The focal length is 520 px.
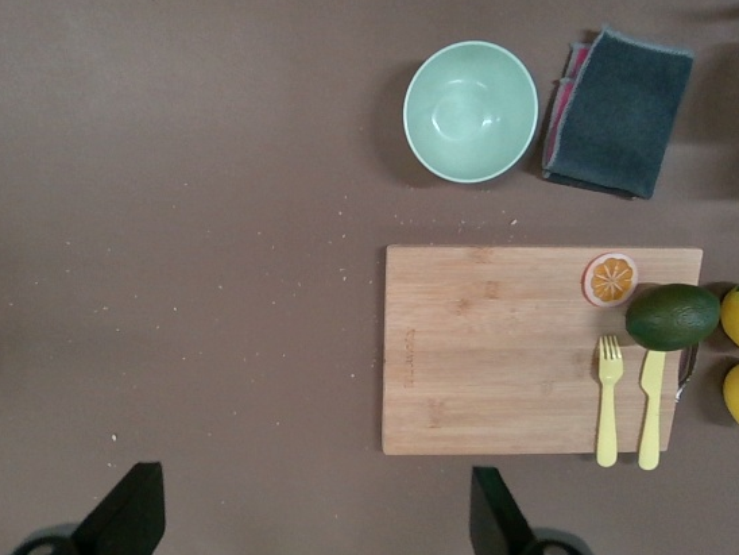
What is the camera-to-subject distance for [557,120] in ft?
1.67

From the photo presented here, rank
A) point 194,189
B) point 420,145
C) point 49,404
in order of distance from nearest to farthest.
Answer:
point 420,145 < point 194,189 < point 49,404

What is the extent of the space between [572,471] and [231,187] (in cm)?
50.4

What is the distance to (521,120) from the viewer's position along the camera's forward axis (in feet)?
1.57

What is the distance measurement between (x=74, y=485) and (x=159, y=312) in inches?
9.64

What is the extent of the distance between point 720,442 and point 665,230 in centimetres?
27.0

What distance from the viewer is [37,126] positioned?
1.648ft

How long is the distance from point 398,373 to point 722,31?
45.9cm

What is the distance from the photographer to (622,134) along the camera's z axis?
1.664 ft

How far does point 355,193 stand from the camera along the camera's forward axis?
53.0cm

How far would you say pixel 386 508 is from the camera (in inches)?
24.29

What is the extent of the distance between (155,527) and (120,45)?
48.5cm

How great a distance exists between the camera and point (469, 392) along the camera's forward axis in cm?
57.0

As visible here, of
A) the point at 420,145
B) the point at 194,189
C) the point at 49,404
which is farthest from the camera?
the point at 49,404

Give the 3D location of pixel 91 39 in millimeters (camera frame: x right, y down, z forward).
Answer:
(-263, -224, 487)

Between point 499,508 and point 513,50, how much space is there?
1.580ft

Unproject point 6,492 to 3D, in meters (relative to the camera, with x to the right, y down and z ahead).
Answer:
(-0.430, 0.254, 0.595)

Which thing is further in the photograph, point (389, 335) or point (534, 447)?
point (534, 447)

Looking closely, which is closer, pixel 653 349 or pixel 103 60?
pixel 103 60

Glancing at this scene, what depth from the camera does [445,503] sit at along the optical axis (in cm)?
61.8

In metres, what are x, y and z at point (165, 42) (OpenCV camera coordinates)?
(-0.193, -0.222, 0.490)

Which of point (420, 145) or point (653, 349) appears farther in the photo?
point (653, 349)

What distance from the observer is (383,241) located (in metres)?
0.54
